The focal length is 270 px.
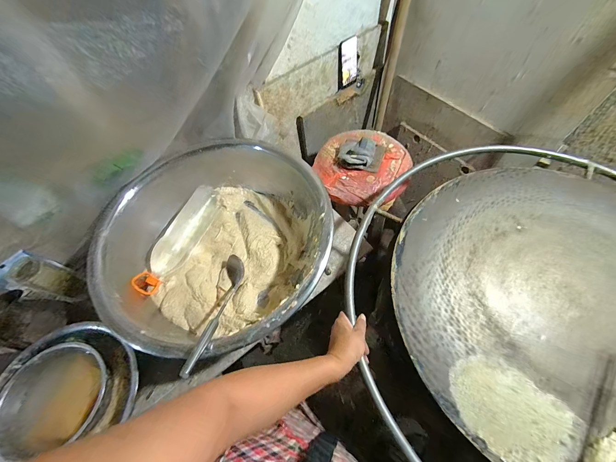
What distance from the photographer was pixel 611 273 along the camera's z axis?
530mm

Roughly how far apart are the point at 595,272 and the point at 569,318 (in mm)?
123

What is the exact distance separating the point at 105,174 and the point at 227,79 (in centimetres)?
45.3

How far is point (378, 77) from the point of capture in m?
1.138

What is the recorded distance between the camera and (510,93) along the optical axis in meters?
0.861

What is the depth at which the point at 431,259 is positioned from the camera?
22.42 inches

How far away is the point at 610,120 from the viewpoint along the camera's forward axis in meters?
0.711

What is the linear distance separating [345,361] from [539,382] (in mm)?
321

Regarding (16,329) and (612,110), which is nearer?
(16,329)

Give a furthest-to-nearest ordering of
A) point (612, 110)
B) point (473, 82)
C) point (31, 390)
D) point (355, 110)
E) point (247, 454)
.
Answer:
1. point (355, 110)
2. point (473, 82)
3. point (612, 110)
4. point (31, 390)
5. point (247, 454)

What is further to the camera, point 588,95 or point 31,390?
point 588,95

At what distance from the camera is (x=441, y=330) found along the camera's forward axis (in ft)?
1.641

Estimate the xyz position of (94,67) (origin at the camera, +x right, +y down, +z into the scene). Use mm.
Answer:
(-454, -346, 571)

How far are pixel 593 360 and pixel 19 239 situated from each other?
1.303 metres

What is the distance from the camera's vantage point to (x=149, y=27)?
57.7 centimetres

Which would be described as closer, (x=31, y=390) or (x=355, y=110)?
(x=31, y=390)

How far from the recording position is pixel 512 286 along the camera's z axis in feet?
1.729

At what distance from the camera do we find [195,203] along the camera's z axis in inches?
33.10

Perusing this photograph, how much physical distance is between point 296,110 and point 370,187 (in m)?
0.415

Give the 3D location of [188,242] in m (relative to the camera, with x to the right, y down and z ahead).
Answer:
(-0.360, 0.034, 0.809)

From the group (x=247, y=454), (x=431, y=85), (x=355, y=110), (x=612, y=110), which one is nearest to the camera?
(x=247, y=454)

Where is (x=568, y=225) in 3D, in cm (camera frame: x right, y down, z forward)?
(57.0, -1.3, 58.8)

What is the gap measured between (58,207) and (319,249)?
2.440 feet
